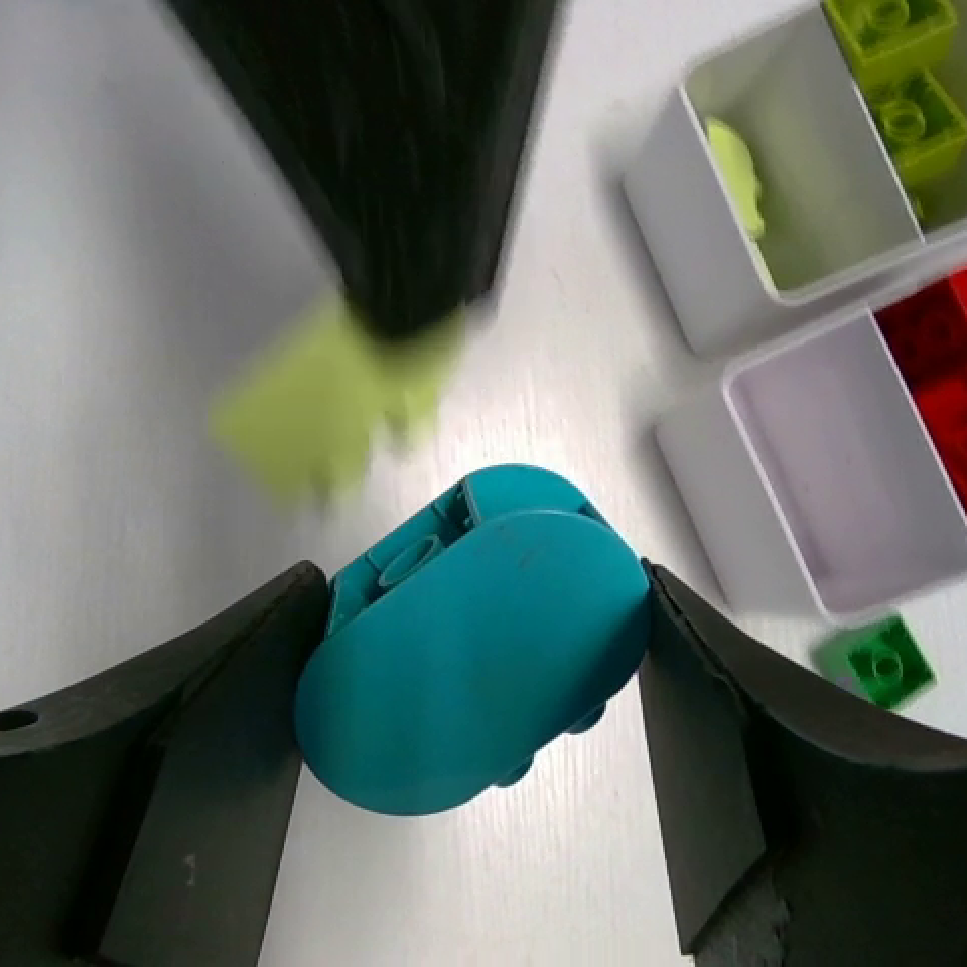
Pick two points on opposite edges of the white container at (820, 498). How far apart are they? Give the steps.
Physical size: about 9.5 cm
Edge pixels: (851, 312), (956, 580)
Size in pixels = sqrt((956 - 851)^2 + (580 - 312)^2) = 288 px
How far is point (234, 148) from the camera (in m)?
0.32
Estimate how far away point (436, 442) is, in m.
0.32
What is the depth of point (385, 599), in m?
0.12
